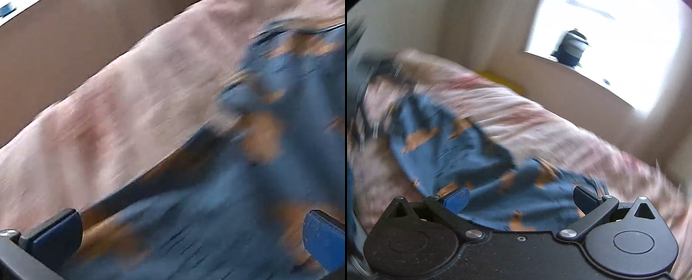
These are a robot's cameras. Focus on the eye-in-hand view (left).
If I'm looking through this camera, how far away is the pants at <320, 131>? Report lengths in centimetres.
28.3 centimetres

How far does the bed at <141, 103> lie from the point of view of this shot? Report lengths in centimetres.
39.9 centimetres

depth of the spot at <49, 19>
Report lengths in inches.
58.8 inches

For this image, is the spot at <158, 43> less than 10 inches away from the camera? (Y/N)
N

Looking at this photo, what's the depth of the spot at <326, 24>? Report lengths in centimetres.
39.2 centimetres

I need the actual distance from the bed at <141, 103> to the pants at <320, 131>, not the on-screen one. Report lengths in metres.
0.203 metres

